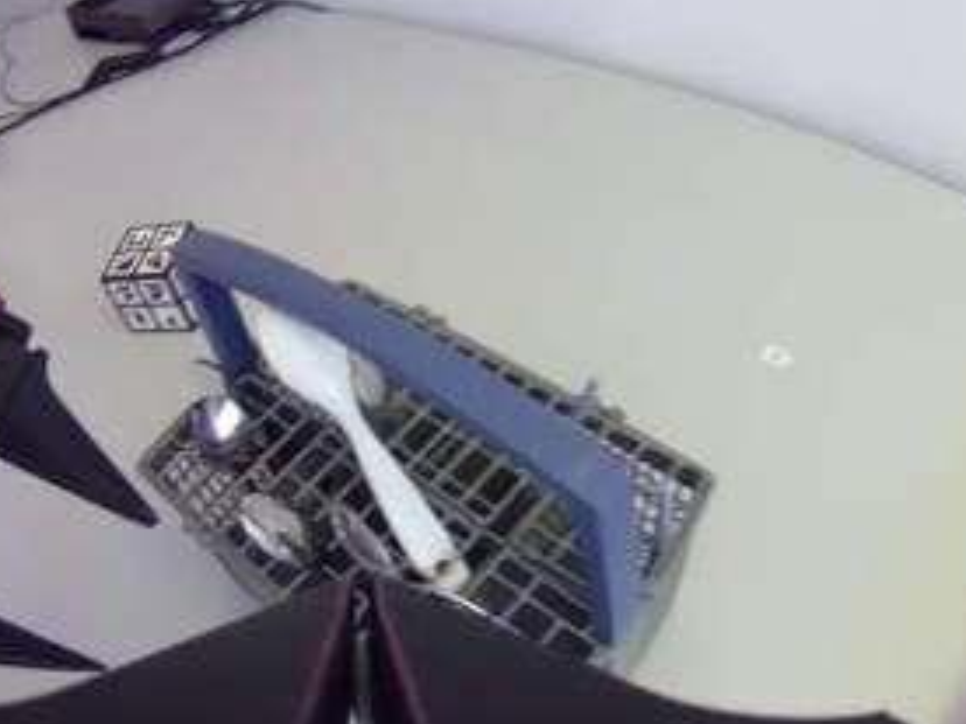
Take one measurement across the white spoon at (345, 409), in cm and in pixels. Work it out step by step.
Physical size ≈ 12.3 cm
Edges: (272, 308), (467, 577)
Size in pixels = √((467 - 272)² + (577 - 308)²) = 332 px
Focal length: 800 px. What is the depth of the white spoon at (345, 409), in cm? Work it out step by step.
Distance from the camera = focal length × physical size / size in pixels = 800 × 12.3 / 332 = 29.6 cm
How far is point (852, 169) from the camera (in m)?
0.555
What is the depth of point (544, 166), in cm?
63.3
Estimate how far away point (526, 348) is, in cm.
51.4
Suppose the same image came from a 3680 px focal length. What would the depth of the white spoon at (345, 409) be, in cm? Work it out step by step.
Distance from the camera = focal length × physical size / size in pixels = 3680 × 12.3 / 332 = 136.3 cm
